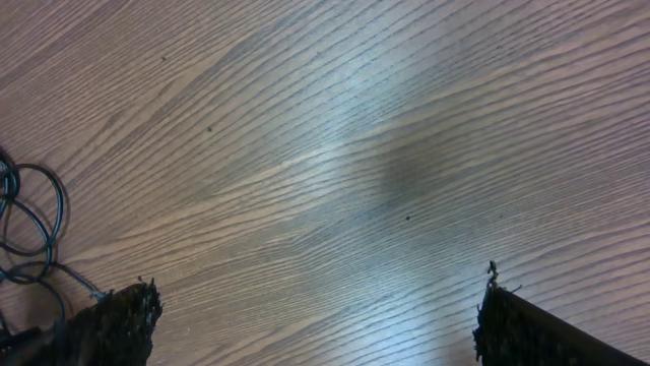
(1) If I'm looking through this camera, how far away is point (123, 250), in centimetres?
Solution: 38.0 centimetres
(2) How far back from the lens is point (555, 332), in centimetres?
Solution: 6.7 centimetres
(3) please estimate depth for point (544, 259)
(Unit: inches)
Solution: 11.7 inches
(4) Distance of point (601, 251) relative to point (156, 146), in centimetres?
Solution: 43.4 centimetres
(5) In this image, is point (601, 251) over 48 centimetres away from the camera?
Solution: No
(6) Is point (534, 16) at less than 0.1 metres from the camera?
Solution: No
